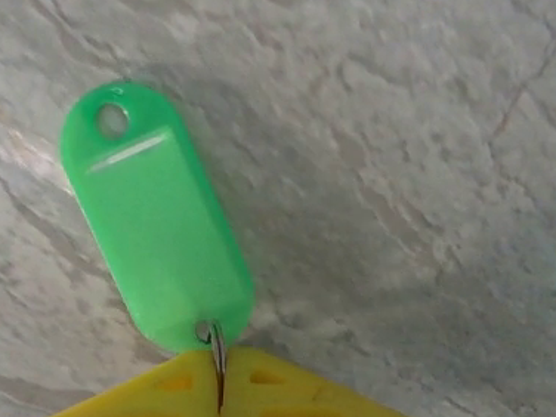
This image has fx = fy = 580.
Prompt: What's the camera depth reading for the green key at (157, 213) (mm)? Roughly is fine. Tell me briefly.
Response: 95 mm from the camera.

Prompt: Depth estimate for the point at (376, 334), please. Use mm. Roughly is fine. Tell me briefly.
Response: About 107 mm from the camera.

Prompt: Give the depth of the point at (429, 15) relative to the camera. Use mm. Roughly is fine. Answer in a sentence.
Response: It's roughly 90 mm from the lens.

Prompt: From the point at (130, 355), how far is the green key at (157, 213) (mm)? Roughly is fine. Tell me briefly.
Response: Best guess: 32 mm.

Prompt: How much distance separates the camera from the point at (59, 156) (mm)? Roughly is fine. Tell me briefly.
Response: 97 mm from the camera.

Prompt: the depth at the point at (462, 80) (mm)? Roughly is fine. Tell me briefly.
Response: 93 mm, roughly.

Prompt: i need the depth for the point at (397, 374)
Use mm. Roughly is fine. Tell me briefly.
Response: Roughly 109 mm from the viewpoint.

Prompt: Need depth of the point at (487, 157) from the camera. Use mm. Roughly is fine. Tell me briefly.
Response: About 97 mm from the camera.

